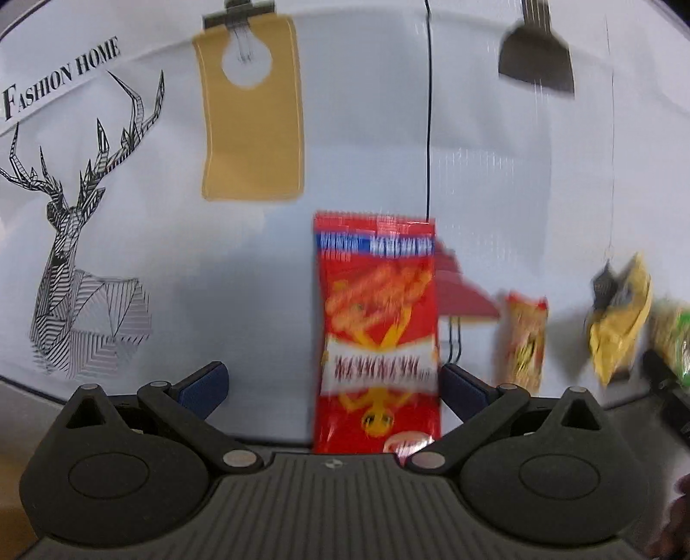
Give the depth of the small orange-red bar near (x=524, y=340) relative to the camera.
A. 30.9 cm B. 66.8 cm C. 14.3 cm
C.
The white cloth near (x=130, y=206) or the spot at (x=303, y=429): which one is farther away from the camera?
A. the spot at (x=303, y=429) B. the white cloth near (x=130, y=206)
B.
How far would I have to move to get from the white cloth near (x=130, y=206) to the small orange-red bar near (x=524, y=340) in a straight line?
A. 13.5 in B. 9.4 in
B.
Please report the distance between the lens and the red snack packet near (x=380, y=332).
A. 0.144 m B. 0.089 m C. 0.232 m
A.
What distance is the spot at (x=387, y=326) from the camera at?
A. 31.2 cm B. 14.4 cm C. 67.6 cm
B.
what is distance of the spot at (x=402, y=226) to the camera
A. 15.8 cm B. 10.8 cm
A.
